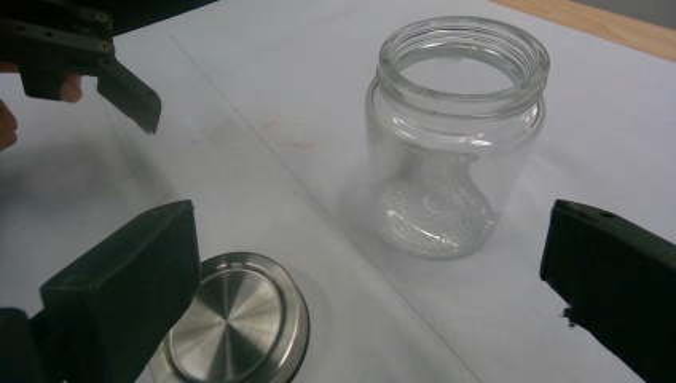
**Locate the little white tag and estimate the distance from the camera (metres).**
This photo doesn't show any little white tag.

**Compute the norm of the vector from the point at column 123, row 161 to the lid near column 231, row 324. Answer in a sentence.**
distance from the point at column 123, row 161 to the lid near column 231, row 324 is roughly 0.178 m

